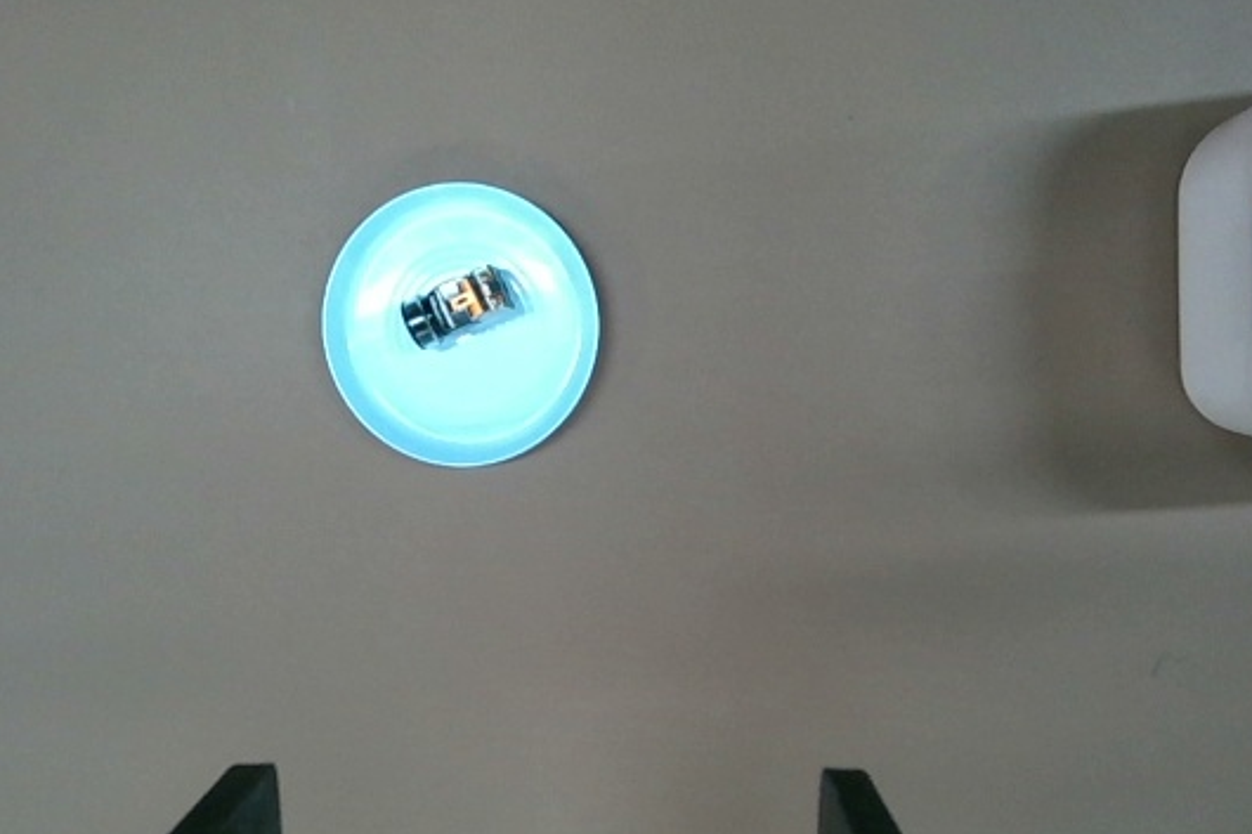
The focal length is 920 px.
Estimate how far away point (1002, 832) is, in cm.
64.3
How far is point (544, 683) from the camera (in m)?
0.65
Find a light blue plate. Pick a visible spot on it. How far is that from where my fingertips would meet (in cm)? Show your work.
Where the fingertips would meet: at (549, 819), depth ≈ 16.4 cm
Light blue plate: at (471, 402), depth ≈ 62.3 cm
Ahead = object depth - fingertip depth = 62.3 - 16.4 = 45.9 cm
Right of the fingertips ≈ -8.2 cm
Down from the fingertips ≈ -11.0 cm
Total distance = sqrt(ahead^2 + right^2 + down^2) = sqrt(45.9^2 + (-8.2)^2 + (-11.0)^2) = 47.9 cm
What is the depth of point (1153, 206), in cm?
57.5
